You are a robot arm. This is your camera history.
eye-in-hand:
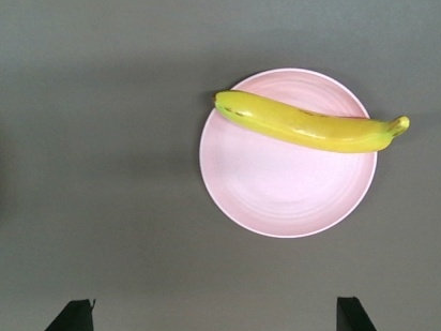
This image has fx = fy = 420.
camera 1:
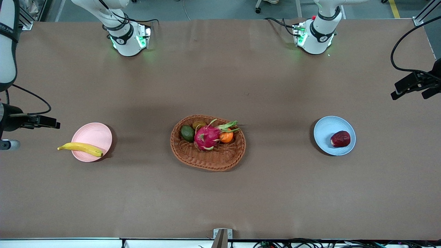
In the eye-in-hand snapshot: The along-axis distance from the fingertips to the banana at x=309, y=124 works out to 277 millimeters.
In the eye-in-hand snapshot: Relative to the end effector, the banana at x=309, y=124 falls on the right.
